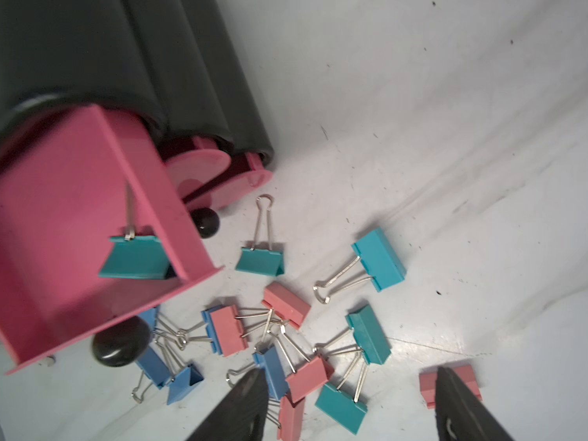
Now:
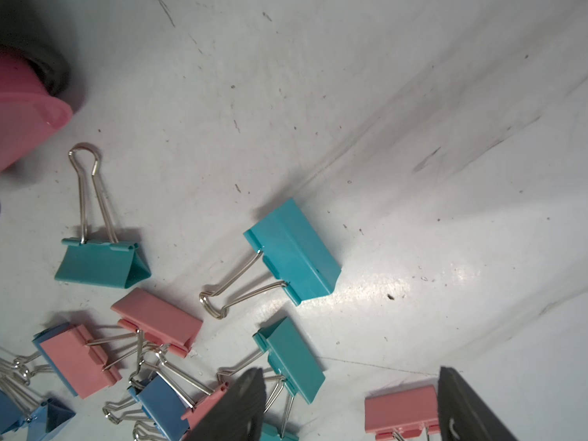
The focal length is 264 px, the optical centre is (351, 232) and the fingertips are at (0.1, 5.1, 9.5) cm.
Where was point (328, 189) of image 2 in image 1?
[401, 222]
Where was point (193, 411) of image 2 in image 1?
[295, 374]
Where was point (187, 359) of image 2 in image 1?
[295, 335]
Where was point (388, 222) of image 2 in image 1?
[437, 243]
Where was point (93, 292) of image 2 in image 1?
[244, 283]
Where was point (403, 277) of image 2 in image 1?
[447, 279]
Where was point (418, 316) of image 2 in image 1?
[458, 308]
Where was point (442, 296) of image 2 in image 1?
[474, 294]
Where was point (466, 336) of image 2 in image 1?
[492, 325]
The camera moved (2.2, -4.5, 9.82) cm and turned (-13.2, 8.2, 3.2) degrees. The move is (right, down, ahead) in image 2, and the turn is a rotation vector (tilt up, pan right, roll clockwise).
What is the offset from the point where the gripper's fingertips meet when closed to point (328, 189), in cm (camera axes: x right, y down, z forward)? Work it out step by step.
In image 1: (401, 222)
Lens distortion: small
Without the rotation = (401, 222) rotated by (13.2, -8.2, -3.2) degrees = (361, 158)
Disparity in x = 361 - 328 = 33 px
Pixels from centre = 361 - 351 = 10 px
Depth = (focal length * move right - pixels from centre * move ahead) / disparity = (264 * 2.2 - 10 * 9.82) / 33 = (580.8 - 98.2) / 33 = 482.6 / 33 = 14.6 cm
Right of the camera: about -1.3 cm
Down from the camera: about -2.2 cm
Offset = (right, down, depth) - fingertips = (-1.3, -2.2, 14.6) - (0.1, 5.1, 9.5) = (-1.4, -7.3, 5.1) cm
Between the fingers? no
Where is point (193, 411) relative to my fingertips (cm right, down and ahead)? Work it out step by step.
In image 1: (295, 374)
Lens distortion: small
Without the rotation = (295, 374) rotated by (13.2, -8.2, -3.2) degrees = (267, 310)
Disparity in y = 310 - 411 = -101 px
Pixels from centre = 310 - 232 = 78 px
Depth = (focal length * move down - pixels from centre * move ahead) / disparity = (264 * (-4.5) - 78 * 9.82) / (-101) = (-1188 - 765.96) / (-101) = -1953.96 / (-101) = 19.3 cm
Right of the camera: about -11.5 cm
Down from the camera: about 12.1 cm
Offset = (right, down, depth) - fingertips = (-11.5, 12.1, 19.3) - (0.1, 5.1, 9.5) = (-11.6, 7.0, 9.8) cm
Between the fingers? no
